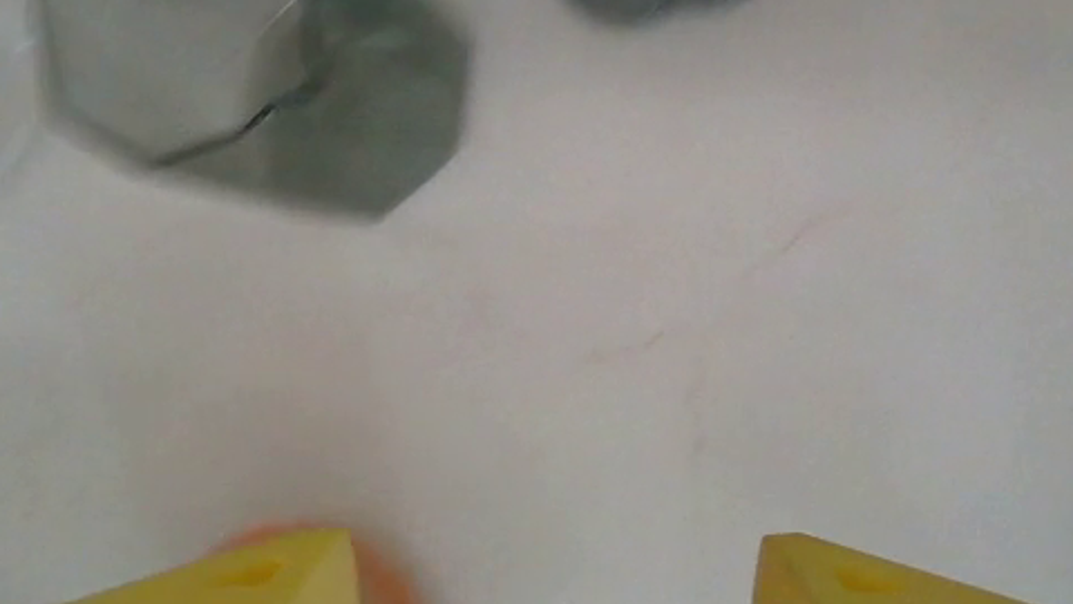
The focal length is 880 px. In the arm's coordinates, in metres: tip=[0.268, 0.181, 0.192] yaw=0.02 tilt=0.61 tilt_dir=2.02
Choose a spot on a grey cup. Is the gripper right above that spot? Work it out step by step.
Grey cup: pixel (224, 59)
Spot straight below the gripper: (718, 420)
Gap right in the picture ≈ -0.106 m
Gap up in the picture ≈ 0.090 m
Picture right, in the arm's axes = (cos(yaw), sin(yaw)) = (cos(0.02), sin(0.02)) = (1.000, 0.020)
Picture up, in the arm's axes = (-sin(yaw), cos(yaw)) = (-0.020, 1.000)
Move = gap right × picture right + gap up × picture up = -0.106 × (1.000, 0.020) + 0.090 × (-0.020, 1.000) = (-0.108, 0.088) m
Target = tip + move = (0.268, 0.181) + (-0.108, 0.088) = (0.160, 0.269) m
Distance to move = √((-0.108)² + 0.088²) = 0.139 m
Lined up (within 0.02 m)? 0.139 ≥ 0.02, so no
